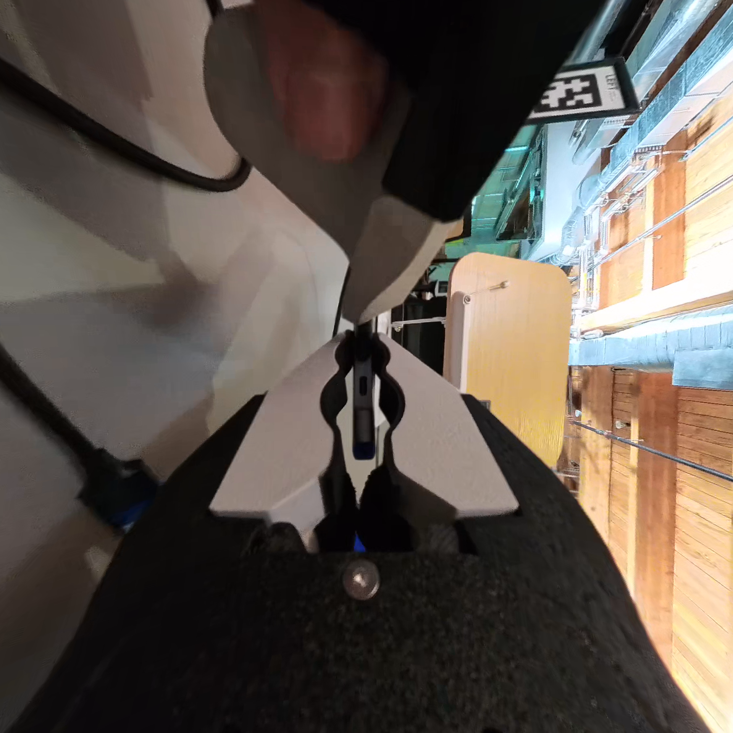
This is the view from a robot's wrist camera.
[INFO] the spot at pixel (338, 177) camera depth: 6 cm.
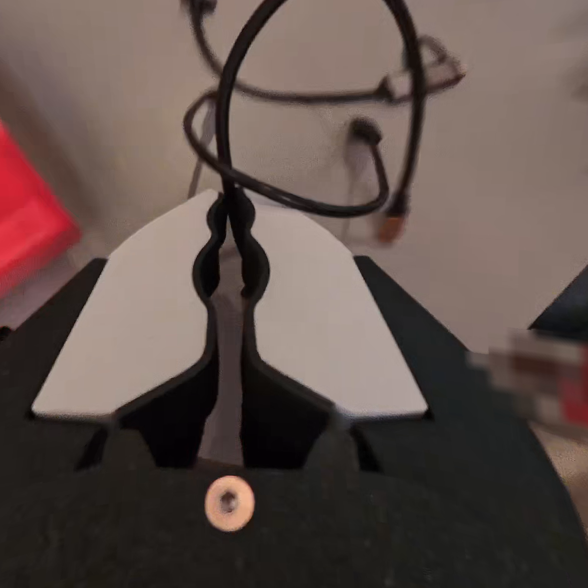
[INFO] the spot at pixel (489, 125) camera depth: 25 cm.
